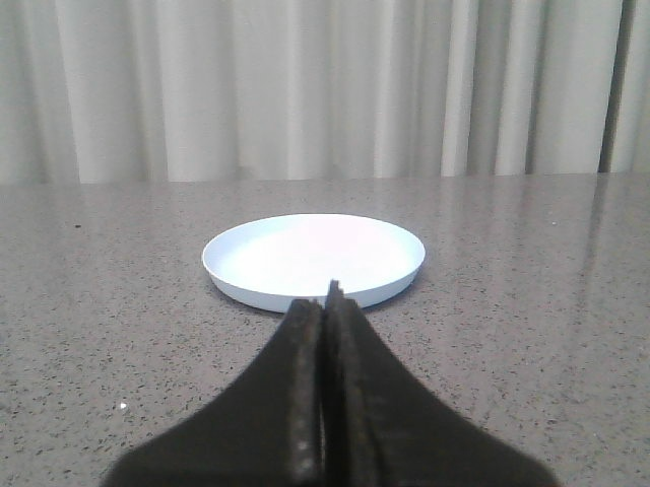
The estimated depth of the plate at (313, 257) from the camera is 45 cm.
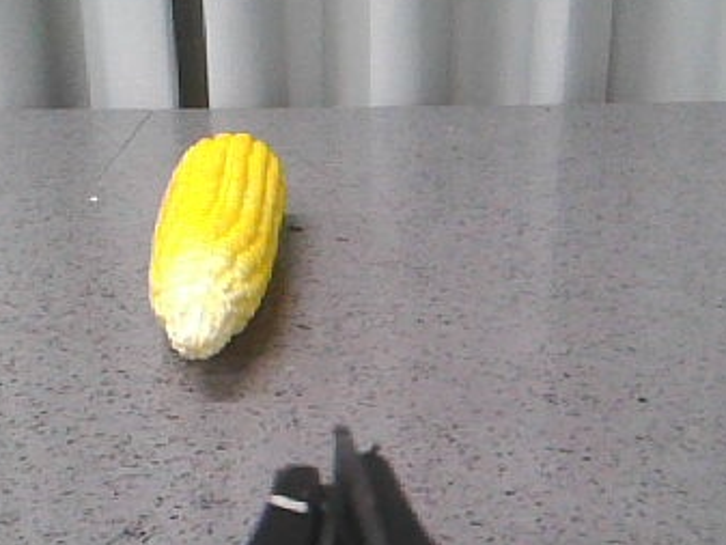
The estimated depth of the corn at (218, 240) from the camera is 37 cm.
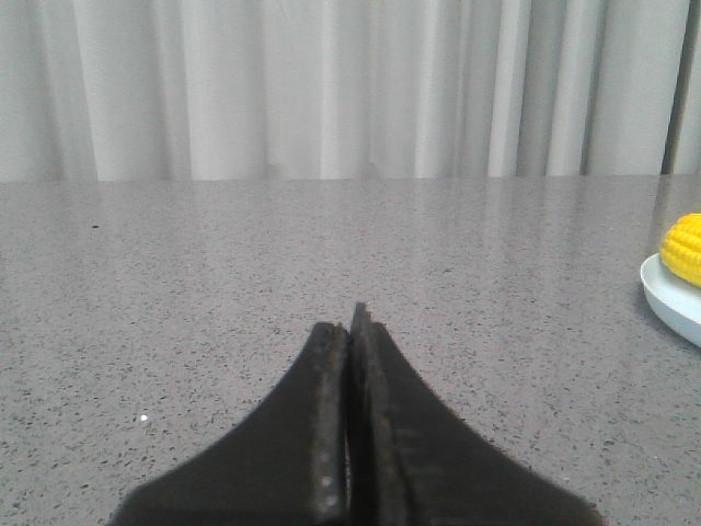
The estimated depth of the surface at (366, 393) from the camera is 9 cm.
